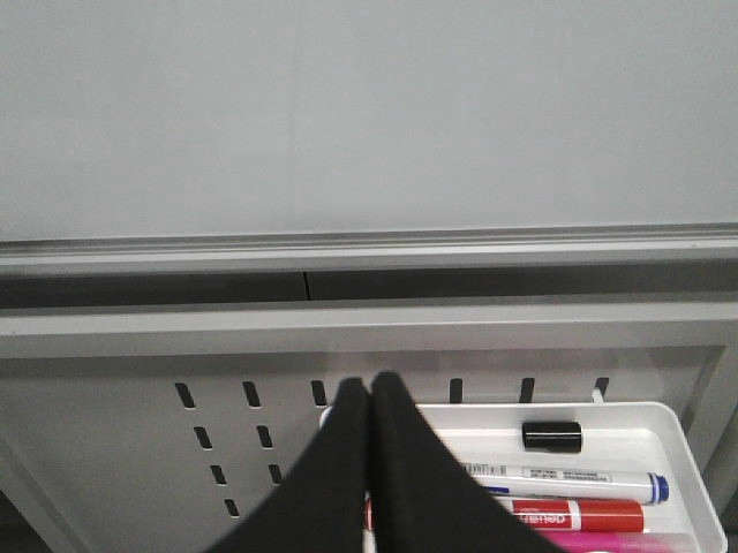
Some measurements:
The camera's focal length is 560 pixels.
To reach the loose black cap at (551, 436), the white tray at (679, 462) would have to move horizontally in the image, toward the left.
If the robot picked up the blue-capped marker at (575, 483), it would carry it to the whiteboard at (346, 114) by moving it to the left in the frame.
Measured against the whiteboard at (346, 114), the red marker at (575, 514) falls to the right in the image.
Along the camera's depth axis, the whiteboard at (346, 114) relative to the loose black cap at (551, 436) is closer.
